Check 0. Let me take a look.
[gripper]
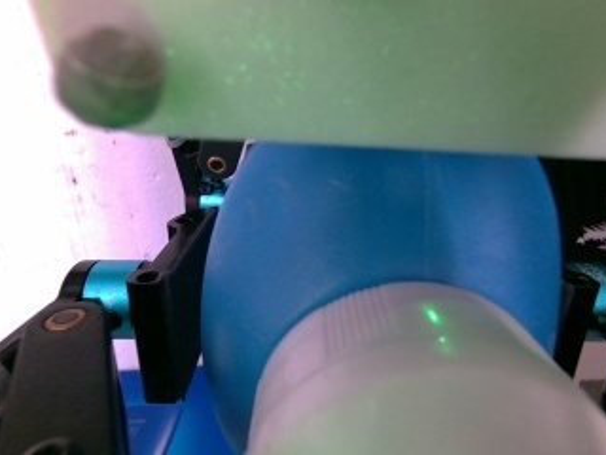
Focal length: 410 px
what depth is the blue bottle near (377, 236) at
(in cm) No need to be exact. 7 centimeters.
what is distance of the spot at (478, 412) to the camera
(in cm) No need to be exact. 5 centimeters.
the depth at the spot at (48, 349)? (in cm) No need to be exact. 7 centimeters.
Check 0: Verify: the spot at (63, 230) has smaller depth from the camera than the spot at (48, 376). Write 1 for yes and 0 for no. 0
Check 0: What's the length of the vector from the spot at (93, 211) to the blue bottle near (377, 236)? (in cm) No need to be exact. 27 centimeters.
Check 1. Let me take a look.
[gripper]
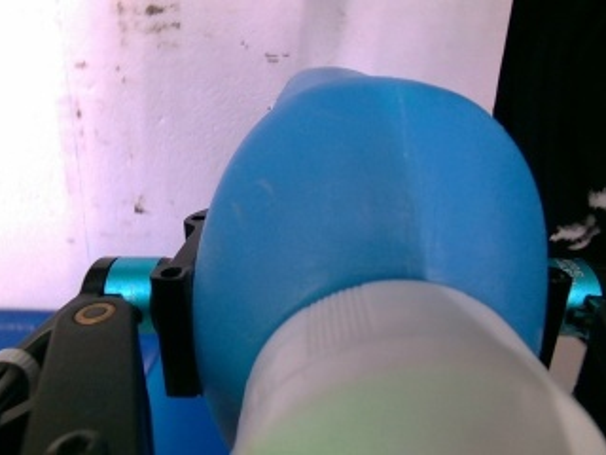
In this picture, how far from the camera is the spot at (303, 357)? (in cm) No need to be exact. 6 centimeters.
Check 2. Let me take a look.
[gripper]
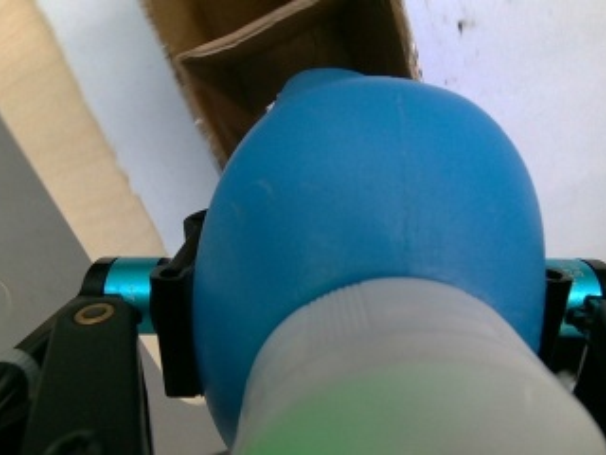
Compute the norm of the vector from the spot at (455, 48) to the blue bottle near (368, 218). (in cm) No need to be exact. 31 centimeters.
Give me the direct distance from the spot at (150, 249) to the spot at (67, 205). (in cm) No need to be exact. 8 centimeters.
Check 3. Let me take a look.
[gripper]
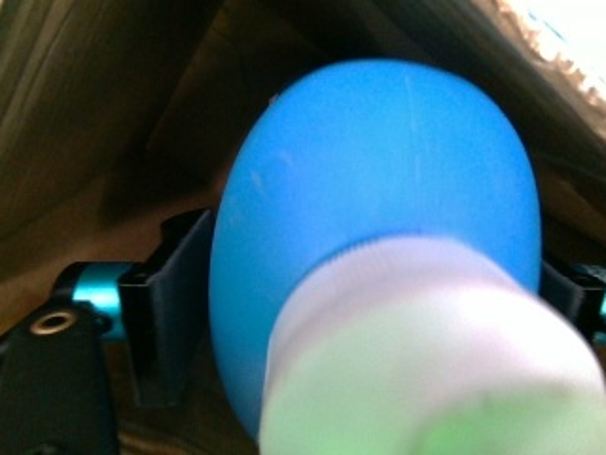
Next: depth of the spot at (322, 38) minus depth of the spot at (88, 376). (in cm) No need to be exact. 12 centimeters.
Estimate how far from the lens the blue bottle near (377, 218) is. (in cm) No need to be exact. 8 centimeters.
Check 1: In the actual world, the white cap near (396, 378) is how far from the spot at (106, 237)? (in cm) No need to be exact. 30 centimeters.
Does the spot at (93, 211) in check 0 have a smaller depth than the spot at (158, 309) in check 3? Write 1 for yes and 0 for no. 0
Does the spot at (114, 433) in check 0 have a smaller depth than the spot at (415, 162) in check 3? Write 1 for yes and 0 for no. 1
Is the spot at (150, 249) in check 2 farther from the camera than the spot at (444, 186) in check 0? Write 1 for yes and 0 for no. 1
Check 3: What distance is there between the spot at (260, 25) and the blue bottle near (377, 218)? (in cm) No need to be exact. 15 centimeters.
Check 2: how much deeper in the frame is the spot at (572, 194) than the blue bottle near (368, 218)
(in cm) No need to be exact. 28 centimeters.
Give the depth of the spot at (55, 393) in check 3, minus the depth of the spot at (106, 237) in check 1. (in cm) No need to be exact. -25 centimeters.
